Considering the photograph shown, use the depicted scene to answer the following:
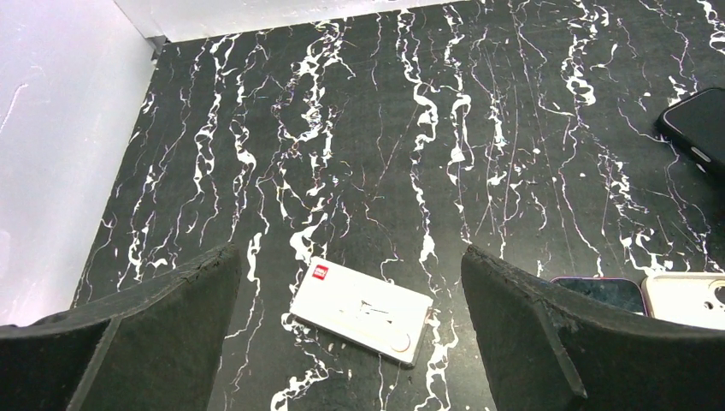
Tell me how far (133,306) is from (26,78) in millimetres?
475

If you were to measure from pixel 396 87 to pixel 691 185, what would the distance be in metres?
0.31

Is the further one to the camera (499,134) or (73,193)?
(73,193)

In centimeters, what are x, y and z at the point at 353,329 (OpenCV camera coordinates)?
(-0.2, 9.7, 29.9)

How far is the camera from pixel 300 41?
0.52 m

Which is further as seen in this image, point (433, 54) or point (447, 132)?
point (433, 54)

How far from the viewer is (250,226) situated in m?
0.40

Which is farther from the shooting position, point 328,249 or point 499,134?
point 499,134

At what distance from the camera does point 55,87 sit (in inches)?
17.08

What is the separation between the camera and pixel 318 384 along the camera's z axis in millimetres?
316

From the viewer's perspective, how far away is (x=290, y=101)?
471 millimetres

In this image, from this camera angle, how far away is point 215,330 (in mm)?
122

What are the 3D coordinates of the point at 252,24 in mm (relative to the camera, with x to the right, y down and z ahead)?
(-156, -278, 554)

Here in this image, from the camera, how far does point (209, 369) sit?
4.65 inches

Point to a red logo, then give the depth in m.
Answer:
(320, 272), 0.325 m

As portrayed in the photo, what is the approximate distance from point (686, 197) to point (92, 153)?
2.156 feet

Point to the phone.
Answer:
(600, 291)

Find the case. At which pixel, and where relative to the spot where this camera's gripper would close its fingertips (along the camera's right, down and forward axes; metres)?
(686,297), offset (0.268, 0.053, 0.143)

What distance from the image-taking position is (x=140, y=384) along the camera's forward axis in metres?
0.08

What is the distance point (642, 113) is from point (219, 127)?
1.577ft
